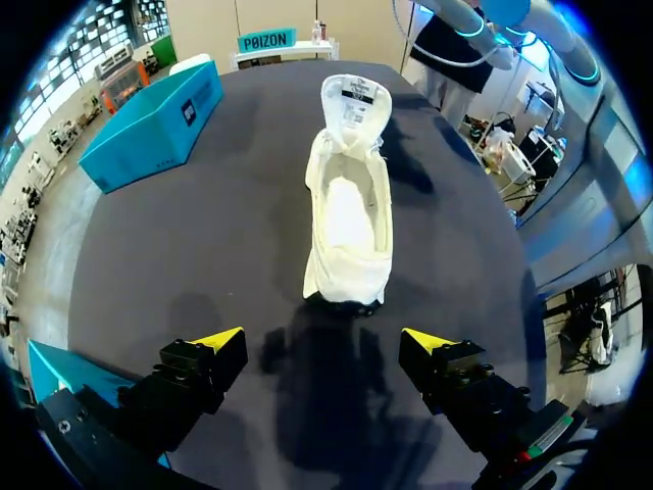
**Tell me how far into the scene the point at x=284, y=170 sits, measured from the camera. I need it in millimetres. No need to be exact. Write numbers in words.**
three hundred thirty-two millimetres

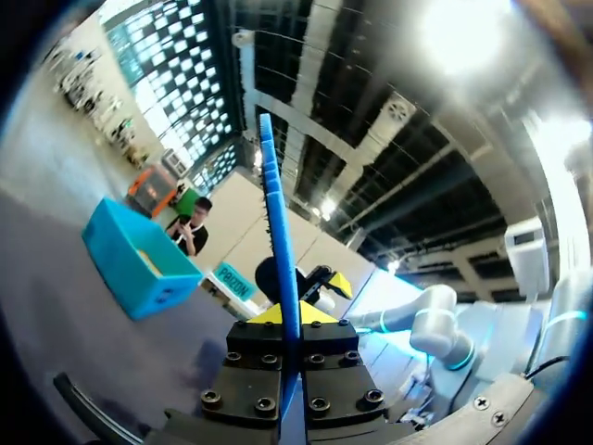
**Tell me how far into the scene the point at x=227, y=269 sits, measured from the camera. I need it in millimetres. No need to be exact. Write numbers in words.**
one thousand seven hundred forty-one millimetres

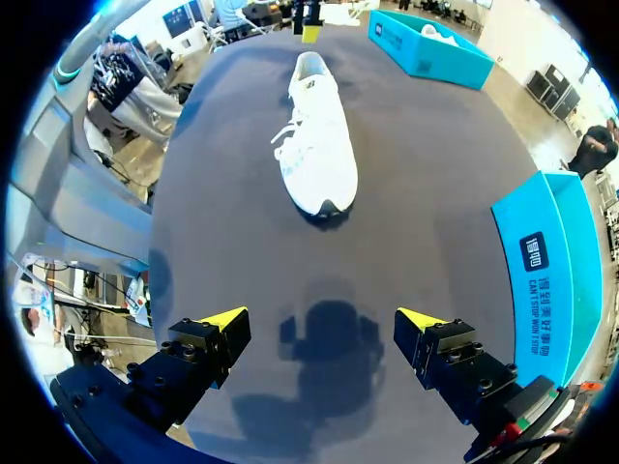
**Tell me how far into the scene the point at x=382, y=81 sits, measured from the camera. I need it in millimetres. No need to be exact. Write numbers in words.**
three hundred seventy-six millimetres

